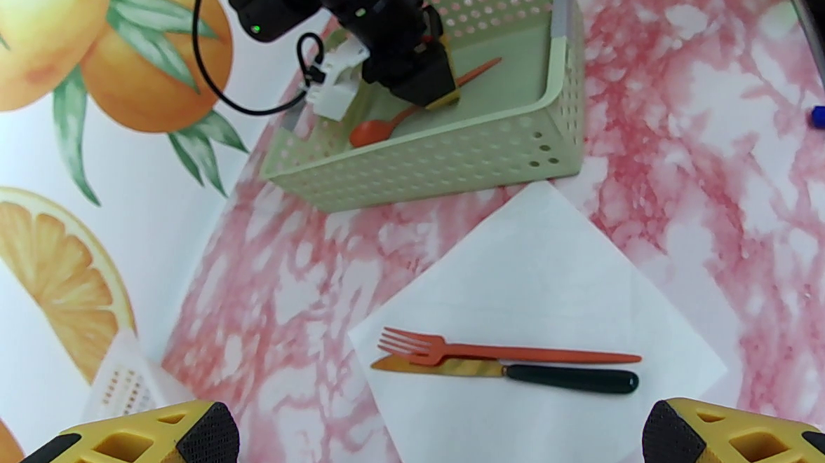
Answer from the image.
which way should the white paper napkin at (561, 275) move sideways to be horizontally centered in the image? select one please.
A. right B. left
B.
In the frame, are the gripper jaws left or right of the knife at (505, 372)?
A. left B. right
A.
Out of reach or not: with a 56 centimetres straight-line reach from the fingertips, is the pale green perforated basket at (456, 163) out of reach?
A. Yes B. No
B.
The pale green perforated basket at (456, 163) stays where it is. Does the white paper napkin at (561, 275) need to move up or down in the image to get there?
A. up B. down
A.
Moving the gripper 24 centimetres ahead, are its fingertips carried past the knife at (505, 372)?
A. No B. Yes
B.
